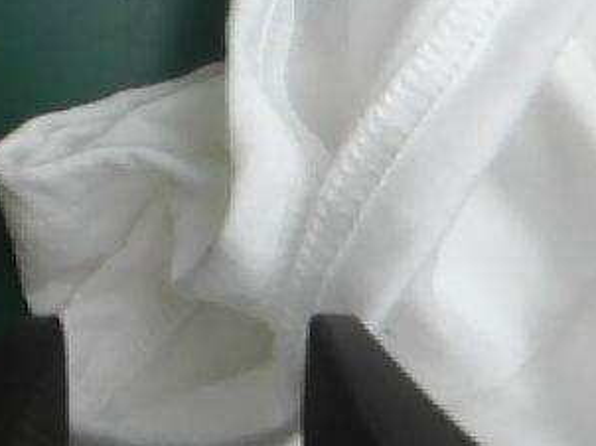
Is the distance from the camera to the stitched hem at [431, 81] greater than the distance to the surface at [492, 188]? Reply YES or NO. NO
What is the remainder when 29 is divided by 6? The remainder is 5.
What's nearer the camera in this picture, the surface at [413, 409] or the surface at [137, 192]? surface at [413, 409]
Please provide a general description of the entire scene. A crumpled piece of white fabric with a visible line of stitching fills most of the view. Two dark gripper fingers extend in from the bottom edge, and a dark green surface is visible at the upper left.
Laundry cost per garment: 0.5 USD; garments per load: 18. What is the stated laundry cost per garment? 0.5 USD
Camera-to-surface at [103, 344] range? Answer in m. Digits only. 0.177
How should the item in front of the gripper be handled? It should be pinched gently at a fold and lifted slowly so that the fabric does not snag or slip.
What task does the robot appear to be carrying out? The gripper appears to be approaching a piece of white fabric, probably to grasp it.
